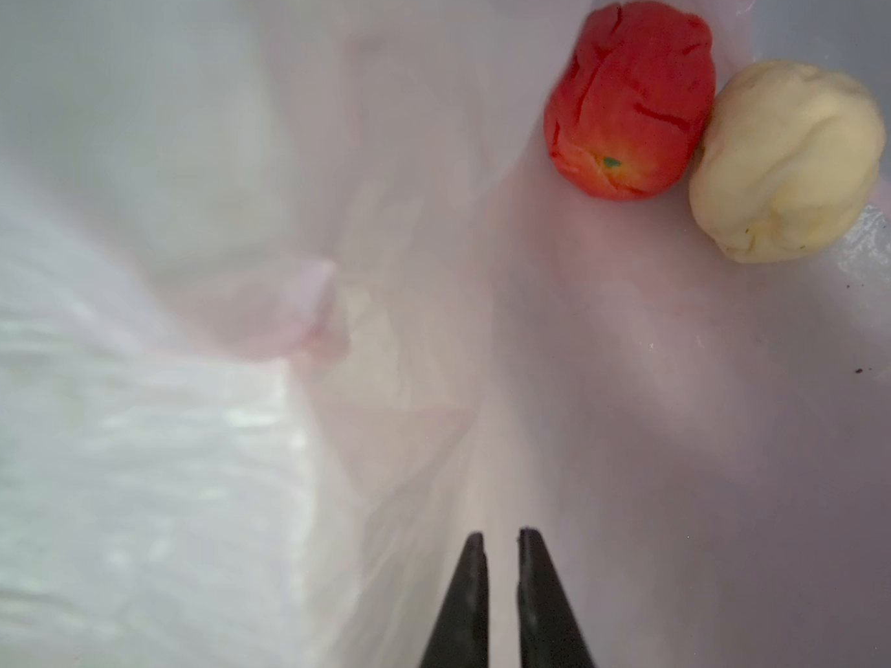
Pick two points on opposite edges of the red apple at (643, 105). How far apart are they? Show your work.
Actual size ≈ 6.3 cm
Edge pixels: (567, 69), (702, 133)
Size in the image = √((702 − 567)² + (133 − 69)²) = 149 px
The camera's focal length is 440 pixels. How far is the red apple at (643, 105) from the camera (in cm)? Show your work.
Distance = focal length × actual size / size in the image = 440 × 6.3 / 149 = 18.6 cm
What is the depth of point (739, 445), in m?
0.196
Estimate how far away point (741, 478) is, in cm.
19.4
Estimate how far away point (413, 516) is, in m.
0.178
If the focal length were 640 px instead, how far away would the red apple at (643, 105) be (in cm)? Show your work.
Distance = focal length × actual size / size in the image = 640 × 6.3 / 149 = 27.1 cm
